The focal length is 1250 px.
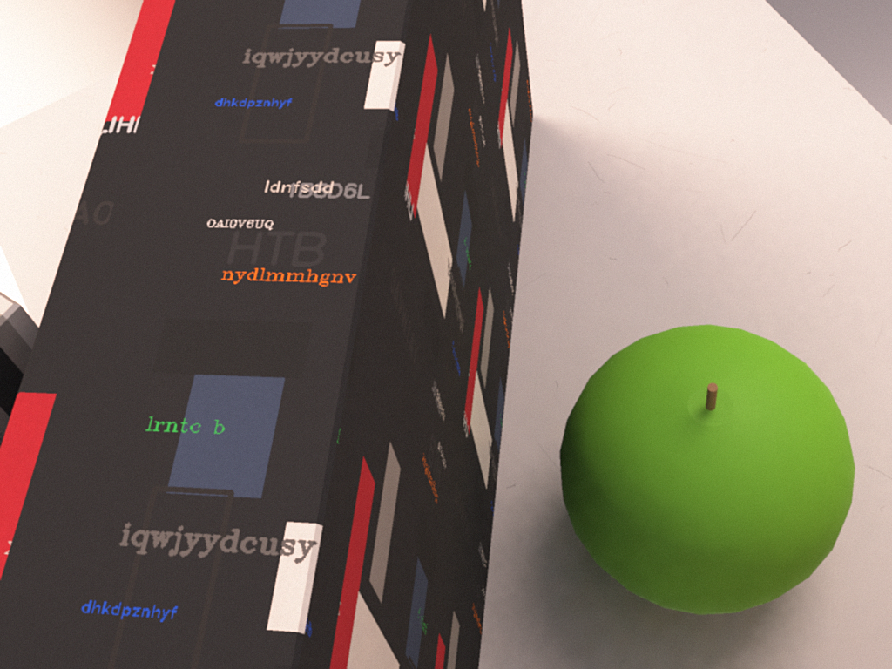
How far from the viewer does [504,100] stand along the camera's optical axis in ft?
1.27

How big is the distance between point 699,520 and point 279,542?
0.511 ft

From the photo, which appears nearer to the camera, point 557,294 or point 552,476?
point 552,476

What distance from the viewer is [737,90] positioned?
1.530 feet

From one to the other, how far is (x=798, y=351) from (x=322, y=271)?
0.24m

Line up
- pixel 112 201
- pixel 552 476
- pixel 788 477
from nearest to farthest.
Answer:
pixel 112 201 < pixel 788 477 < pixel 552 476

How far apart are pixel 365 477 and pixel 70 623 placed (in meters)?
0.05

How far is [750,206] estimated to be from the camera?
439 millimetres

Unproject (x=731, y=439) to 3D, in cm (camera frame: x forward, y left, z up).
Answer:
(31.5, -7.2, -2.6)

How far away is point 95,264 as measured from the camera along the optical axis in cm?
21.8

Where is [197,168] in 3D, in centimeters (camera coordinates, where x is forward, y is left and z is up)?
(22.6, 4.5, 3.0)

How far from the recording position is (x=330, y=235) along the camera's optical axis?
214 millimetres

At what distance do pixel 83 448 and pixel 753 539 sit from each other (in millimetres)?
180

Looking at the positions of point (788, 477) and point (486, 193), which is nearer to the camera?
point (788, 477)

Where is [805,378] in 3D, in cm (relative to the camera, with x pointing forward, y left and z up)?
(33.1, -9.5, -1.2)

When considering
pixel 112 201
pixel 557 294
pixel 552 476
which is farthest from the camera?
pixel 557 294

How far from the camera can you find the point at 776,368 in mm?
329

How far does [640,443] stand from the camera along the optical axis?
32.1 centimetres

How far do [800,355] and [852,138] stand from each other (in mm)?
93

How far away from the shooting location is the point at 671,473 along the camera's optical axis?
0.32m

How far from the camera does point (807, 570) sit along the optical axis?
32.9cm

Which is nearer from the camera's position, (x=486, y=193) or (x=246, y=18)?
(x=246, y=18)

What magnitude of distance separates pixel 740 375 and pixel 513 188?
0.12 m
